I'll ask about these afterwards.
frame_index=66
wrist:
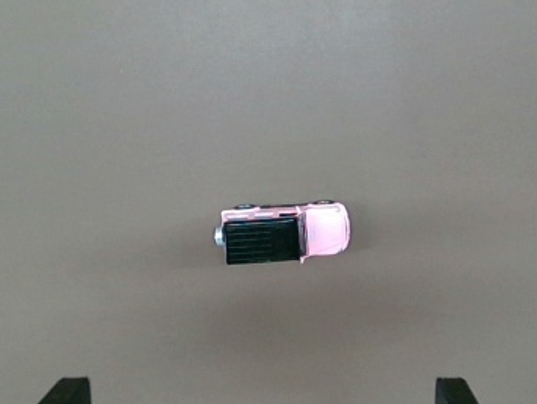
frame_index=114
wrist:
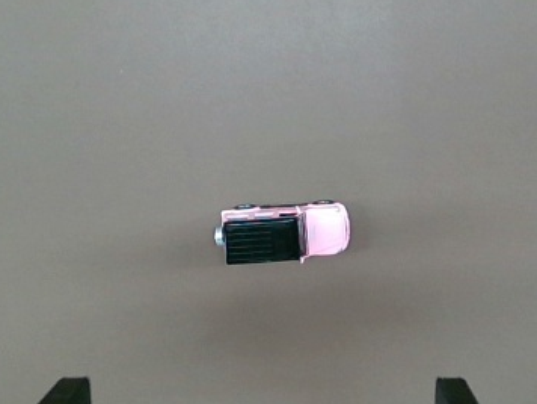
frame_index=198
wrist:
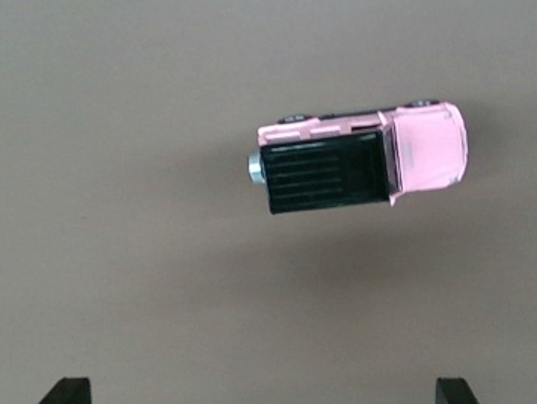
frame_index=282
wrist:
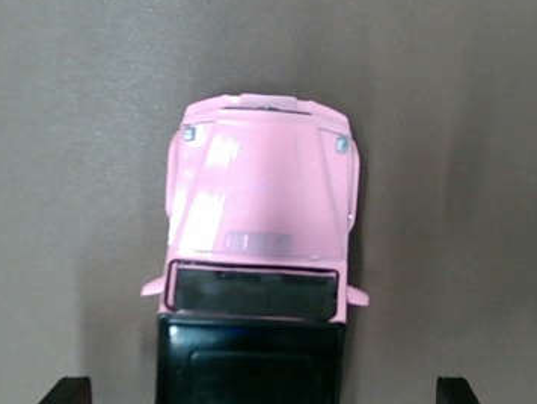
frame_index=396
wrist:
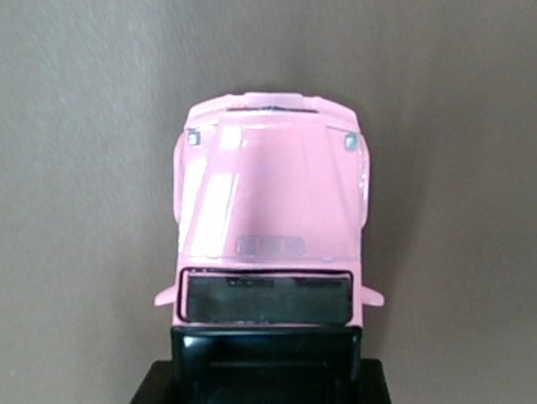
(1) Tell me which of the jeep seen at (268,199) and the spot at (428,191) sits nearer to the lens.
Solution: the jeep seen at (268,199)
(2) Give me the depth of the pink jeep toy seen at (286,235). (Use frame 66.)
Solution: about 561 millimeters
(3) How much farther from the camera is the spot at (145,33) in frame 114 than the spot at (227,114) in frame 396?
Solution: 428 millimeters
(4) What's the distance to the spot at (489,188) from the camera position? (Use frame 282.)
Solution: about 177 millimeters
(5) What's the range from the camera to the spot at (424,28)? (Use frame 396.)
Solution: about 165 millimeters
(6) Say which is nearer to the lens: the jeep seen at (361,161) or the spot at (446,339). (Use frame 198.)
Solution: the jeep seen at (361,161)
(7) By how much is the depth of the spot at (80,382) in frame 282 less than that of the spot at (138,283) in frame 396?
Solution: 28 millimeters
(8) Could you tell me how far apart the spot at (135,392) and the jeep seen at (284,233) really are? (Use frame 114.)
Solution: about 249 millimeters
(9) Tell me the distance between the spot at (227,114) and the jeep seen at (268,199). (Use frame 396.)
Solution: about 23 millimeters
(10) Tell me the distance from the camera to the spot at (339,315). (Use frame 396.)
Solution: about 140 millimeters
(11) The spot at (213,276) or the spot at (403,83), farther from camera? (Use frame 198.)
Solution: the spot at (213,276)
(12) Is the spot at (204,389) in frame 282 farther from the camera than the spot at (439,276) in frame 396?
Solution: no
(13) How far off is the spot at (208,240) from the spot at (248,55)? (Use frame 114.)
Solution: about 191 millimeters
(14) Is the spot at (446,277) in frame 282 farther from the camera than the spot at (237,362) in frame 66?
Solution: no
